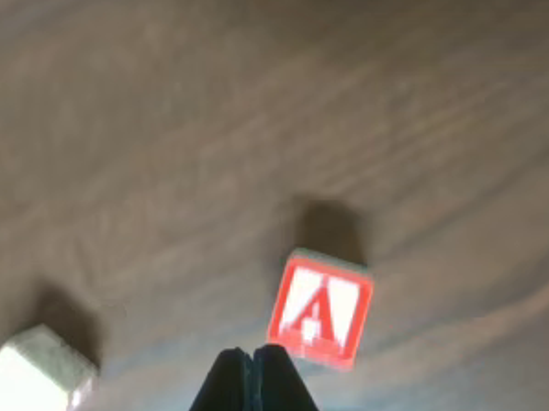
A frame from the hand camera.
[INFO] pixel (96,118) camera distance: 9 inches.
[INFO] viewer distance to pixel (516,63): 9 inches.
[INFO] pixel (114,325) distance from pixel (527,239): 6 inches.
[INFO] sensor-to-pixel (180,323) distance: 9 inches.
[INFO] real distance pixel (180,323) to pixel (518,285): 5 inches.
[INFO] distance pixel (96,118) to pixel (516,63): 7 inches.
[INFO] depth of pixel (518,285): 9 inches.
